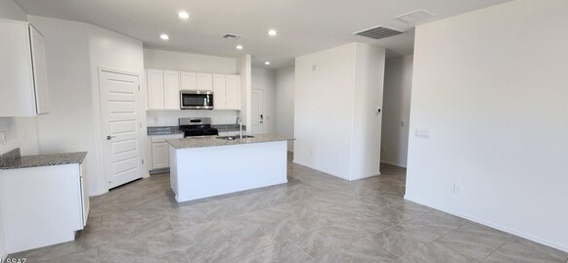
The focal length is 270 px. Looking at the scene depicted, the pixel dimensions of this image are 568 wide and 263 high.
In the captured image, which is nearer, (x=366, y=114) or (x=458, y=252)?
(x=458, y=252)

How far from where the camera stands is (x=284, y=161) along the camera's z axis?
484cm

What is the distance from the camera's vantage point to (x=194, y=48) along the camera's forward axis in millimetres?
5435

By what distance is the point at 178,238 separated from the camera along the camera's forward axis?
112 inches

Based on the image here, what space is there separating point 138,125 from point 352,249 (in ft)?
13.7

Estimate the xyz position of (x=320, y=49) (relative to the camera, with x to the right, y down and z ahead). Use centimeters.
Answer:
(73, -166, 535)

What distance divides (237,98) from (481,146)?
4876 mm

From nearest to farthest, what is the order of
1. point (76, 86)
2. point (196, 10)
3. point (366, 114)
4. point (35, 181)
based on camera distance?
point (35, 181) < point (196, 10) < point (76, 86) < point (366, 114)

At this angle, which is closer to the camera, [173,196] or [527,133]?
[527,133]

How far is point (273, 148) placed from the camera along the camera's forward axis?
4660mm

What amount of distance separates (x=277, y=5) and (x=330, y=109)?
2719 millimetres

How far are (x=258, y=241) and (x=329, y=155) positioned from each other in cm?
299

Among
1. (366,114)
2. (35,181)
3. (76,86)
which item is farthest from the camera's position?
(366,114)

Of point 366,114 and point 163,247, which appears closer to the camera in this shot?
point 163,247

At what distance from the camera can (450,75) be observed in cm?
345

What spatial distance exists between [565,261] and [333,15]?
11.3ft

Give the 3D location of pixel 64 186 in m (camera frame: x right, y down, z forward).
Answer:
(-2.21, 0.55, 2.64)

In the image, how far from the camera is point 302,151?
6.23 m

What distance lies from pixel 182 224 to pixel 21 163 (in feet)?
5.47

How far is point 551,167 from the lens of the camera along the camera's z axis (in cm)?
274

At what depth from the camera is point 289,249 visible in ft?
8.67

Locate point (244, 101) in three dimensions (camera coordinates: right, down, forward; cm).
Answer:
(-93, -72, 629)

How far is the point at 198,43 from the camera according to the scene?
499cm
